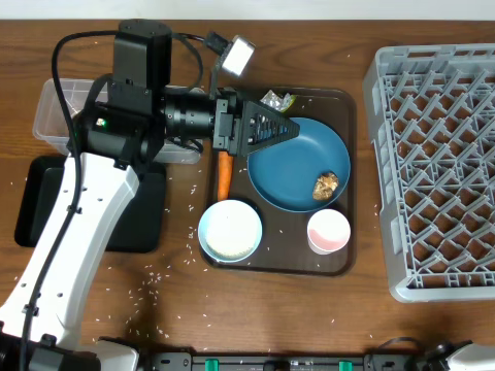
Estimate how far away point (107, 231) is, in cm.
47.1
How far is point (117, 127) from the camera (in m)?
0.476
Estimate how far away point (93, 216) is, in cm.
44.1
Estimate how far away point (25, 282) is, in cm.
41.6
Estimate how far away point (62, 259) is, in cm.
42.3
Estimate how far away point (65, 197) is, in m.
0.448
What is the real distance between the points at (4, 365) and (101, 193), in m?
0.184
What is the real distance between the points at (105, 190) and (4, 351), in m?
0.181
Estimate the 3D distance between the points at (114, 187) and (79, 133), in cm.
6.9
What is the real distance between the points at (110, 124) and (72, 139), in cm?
4.0
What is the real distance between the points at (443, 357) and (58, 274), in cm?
56.0
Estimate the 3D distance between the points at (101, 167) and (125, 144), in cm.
3.2
